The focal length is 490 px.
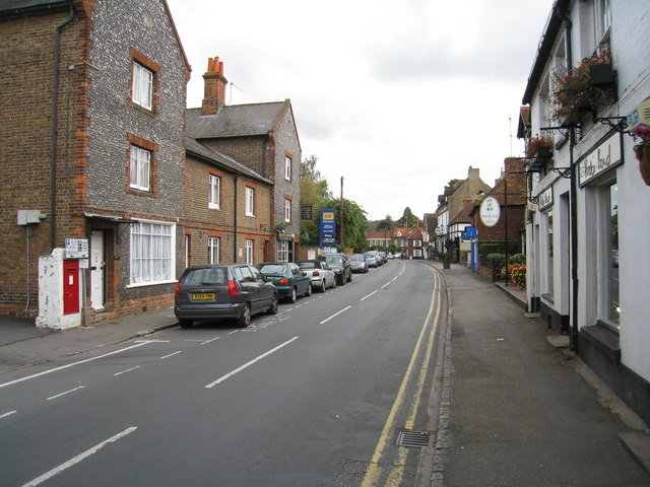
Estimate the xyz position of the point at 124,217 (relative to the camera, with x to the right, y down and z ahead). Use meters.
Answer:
(-5.73, -0.74, 13.91)

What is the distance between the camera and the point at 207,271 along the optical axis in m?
12.6

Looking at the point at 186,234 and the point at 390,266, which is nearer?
the point at 186,234

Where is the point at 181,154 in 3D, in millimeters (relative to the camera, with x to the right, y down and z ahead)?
(-5191, -3210, 17578)

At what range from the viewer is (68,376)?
757 centimetres

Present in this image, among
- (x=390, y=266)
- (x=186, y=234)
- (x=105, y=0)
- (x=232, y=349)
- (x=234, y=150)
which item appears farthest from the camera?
(x=390, y=266)

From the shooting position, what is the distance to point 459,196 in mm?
63062

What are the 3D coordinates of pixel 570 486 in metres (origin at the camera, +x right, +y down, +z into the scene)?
(1.92, 1.91, 3.82)

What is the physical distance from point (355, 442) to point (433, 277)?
29.0 meters

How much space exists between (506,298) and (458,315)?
4437 mm

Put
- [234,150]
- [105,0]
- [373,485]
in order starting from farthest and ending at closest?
1. [234,150]
2. [105,0]
3. [373,485]

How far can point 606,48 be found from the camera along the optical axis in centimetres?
682

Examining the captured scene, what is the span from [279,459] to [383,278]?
2887cm

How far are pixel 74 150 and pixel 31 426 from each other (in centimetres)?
900

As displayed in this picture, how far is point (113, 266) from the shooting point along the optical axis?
45.2ft

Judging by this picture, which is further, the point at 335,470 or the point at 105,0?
the point at 105,0

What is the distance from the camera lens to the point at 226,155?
94.3 ft

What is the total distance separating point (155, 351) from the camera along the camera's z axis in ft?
31.3

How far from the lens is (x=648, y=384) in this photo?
16.2ft

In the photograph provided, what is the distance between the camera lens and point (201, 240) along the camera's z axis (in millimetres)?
19562

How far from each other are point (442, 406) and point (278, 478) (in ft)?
8.88

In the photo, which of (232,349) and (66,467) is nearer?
(66,467)

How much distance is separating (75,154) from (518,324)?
12.0 meters
